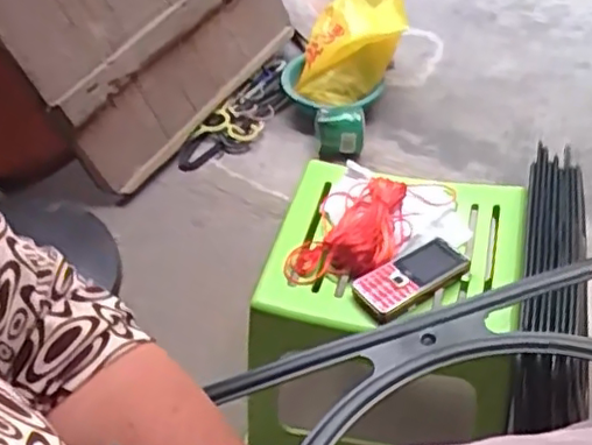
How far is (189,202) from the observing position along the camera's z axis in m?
1.35

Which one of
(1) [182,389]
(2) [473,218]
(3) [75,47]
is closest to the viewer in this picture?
(1) [182,389]

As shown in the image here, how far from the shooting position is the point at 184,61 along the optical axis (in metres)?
1.47

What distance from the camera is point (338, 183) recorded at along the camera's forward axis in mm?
909

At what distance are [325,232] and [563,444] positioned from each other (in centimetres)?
49.8

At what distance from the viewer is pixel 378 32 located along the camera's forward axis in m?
1.63

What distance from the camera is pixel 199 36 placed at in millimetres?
1528

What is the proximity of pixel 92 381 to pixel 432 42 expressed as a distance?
1.68 metres

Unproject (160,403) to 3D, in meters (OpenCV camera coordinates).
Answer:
(-0.063, 0.085, 0.342)

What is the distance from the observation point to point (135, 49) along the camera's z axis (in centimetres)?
137.4

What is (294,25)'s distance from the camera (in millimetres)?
1870

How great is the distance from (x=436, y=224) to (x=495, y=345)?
413 mm

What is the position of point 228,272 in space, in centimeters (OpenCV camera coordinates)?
(-10.8, 8.2, 119.7)

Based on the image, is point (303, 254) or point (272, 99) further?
point (272, 99)

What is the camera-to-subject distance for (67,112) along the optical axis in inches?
49.69

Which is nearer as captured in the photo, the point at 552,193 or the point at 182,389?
the point at 182,389

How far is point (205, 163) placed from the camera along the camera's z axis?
144.6cm

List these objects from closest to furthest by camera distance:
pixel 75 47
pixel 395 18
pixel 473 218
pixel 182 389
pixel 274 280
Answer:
pixel 182 389, pixel 274 280, pixel 473 218, pixel 75 47, pixel 395 18

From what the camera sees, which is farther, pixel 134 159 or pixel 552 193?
pixel 134 159

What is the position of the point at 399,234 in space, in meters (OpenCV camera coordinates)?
(0.120, 0.014, 0.826)

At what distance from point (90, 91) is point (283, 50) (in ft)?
2.11

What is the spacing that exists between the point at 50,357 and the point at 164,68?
1.14 metres

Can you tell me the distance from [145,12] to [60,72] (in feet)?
0.81
